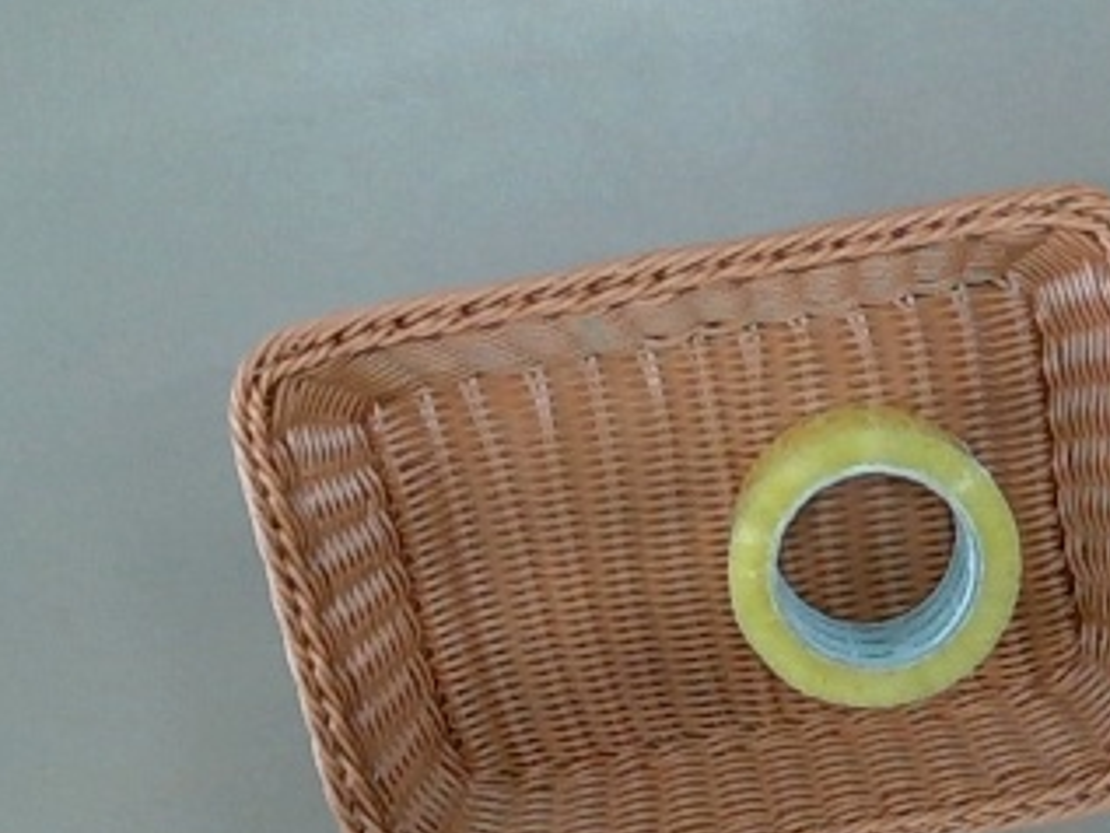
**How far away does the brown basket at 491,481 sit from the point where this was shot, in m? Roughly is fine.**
Approximately 0.55 metres.

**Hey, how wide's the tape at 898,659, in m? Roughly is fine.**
Approximately 0.11 metres.

